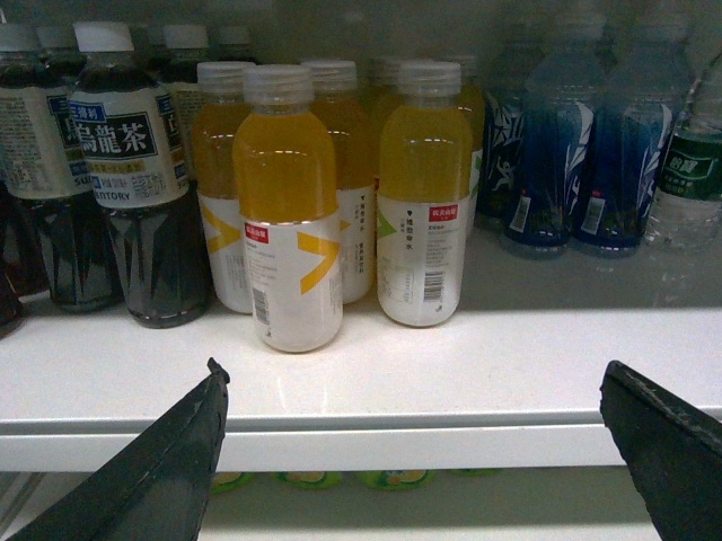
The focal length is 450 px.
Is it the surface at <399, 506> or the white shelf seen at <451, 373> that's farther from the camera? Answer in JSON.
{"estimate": "surface at <399, 506>"}
